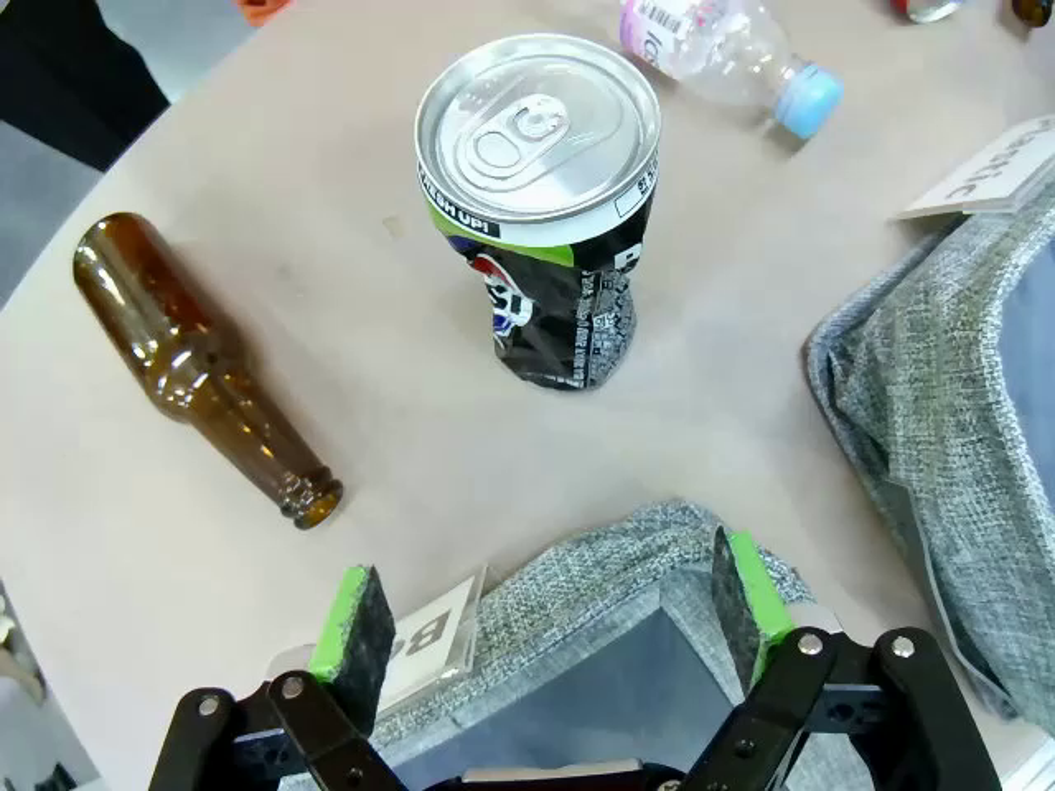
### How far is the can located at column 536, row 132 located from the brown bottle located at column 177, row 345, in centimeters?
18.8cm

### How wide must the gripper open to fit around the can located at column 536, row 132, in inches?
1.9in

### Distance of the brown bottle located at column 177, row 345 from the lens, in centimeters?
22.4cm

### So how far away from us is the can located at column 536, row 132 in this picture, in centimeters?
11.7cm

